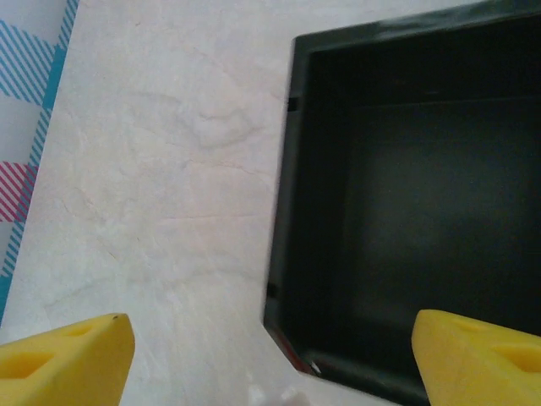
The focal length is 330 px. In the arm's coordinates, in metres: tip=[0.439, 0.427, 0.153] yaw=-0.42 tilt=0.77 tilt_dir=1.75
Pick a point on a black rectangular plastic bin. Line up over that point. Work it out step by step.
Black rectangular plastic bin: at (408, 205)
Spot straight below the gripper: (374, 287)
Offset right in the picture ≈ 0.024 m
Offset up in the picture ≈ 0.050 m
Picture right, in the arm's axes = (cos(yaw), sin(yaw)) = (cos(-0.42), sin(-0.42)) = (0.913, -0.408)
Picture up, in the arm's axes = (-sin(yaw), cos(yaw)) = (0.408, 0.913)
Move = offset right × picture right + offset up × picture up = 0.024 × (0.913, -0.408) + 0.050 × (0.408, 0.913) = (0.042, 0.036) m
New position = tip + move = (0.439, 0.427) + (0.042, 0.036) = (0.481, 0.463) m
Length of the move = √(0.042² + 0.036²) = 0.055 m
Lined up already (within 0.02 m)? 0.055 ≥ 0.02, so no
